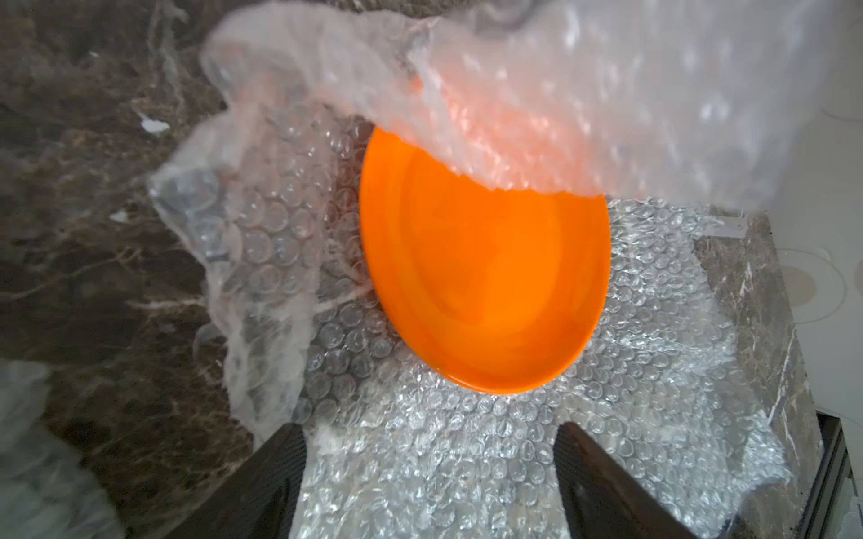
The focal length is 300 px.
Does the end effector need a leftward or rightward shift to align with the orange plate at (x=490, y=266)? right
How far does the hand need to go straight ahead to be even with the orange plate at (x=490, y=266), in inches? 3.0 in
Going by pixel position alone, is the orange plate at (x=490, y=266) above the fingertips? yes
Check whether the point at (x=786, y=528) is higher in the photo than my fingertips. no
